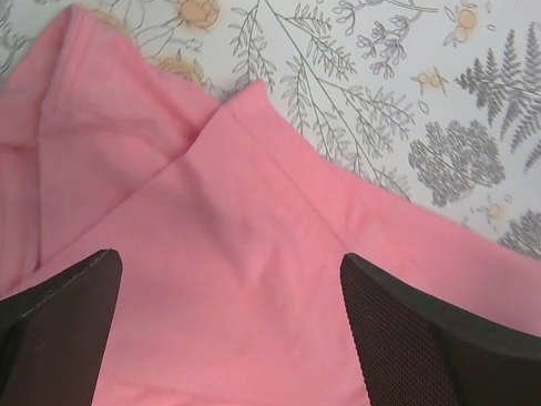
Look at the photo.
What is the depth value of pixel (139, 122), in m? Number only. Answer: 0.199
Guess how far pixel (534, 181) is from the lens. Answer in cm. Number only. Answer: 30.7
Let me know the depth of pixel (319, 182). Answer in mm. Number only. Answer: 246
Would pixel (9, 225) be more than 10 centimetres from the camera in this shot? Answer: yes
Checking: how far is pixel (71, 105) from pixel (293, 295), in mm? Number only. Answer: 152
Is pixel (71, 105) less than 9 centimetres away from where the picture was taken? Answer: no
